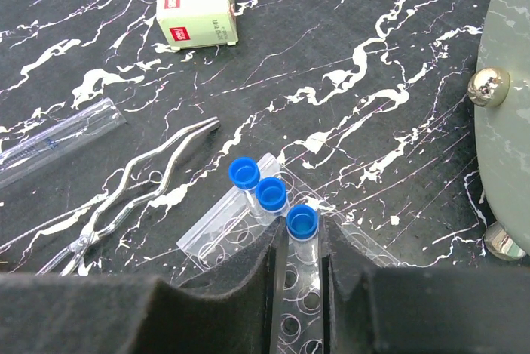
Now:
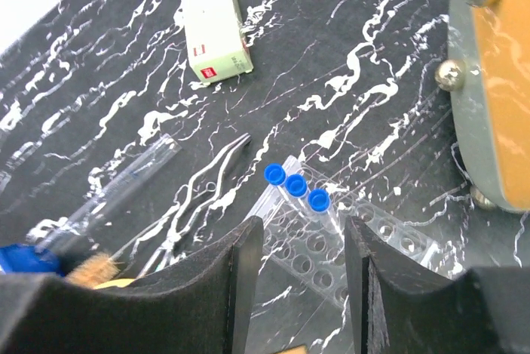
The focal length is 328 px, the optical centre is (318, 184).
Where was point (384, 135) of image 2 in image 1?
[386, 149]
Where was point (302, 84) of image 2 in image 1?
[295, 71]
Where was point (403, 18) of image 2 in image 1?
[424, 20]
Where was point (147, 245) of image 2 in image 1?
[50, 242]
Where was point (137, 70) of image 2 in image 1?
[88, 15]
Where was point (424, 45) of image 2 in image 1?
[445, 55]
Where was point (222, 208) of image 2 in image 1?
[165, 207]
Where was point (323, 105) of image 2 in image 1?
[317, 100]
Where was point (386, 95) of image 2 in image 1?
[394, 102]
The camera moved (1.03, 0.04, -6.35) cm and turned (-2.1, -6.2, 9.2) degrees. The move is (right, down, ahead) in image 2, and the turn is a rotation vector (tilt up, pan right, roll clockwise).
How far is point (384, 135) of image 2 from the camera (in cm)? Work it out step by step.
In image 1: (386, 149)
Lens distortion: small
With the camera's turn undone = (386, 149) rotated by (2.1, 6.2, -9.2) degrees = (417, 122)
Parallax in x = 417 - 384 = 33 px
Pixels from centre = 417 - 318 = 99 px
Depth = (focal length * move right - pixels from centre * move ahead) / parallax = (328 * 1.03 - 99 * (-6.35)) / 33 = (337.84 - (-628.65)) / 33 = 966.49 / 33 = 29.3 cm
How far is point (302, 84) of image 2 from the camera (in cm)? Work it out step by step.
In image 1: (295, 71)
Lens distortion: small
With the camera's turn undone = (295, 71) rotated by (2.1, 6.2, -9.2) degrees = (311, 60)
Parallax in y = 60 - 84 = -24 px
Pixels from centre = 60 - 184 = -124 px
Depth = (focal length * move down - pixels from centre * move ahead) / parallax = (328 * 0.04 - (-124) * (-6.35)) / (-24) = (13.12 - 787.4) / (-24) = -774.28 / (-24) = 32.3 cm
